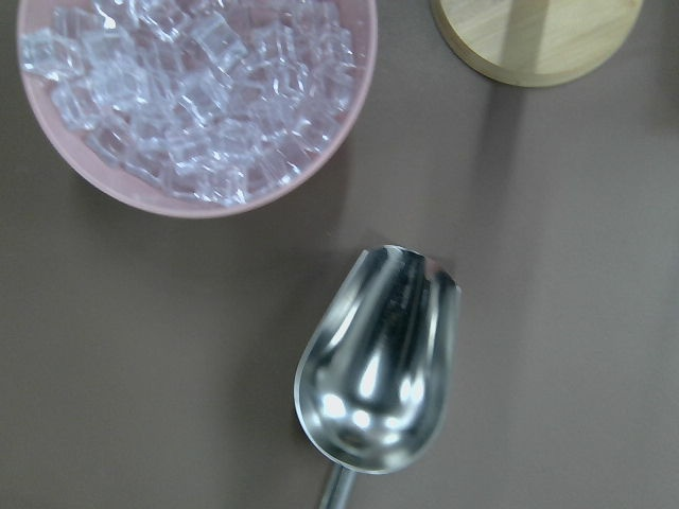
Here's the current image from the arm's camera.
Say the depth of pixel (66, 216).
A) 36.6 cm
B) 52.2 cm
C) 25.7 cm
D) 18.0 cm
A
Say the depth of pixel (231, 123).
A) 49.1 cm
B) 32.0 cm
B
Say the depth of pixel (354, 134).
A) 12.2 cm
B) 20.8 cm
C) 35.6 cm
C
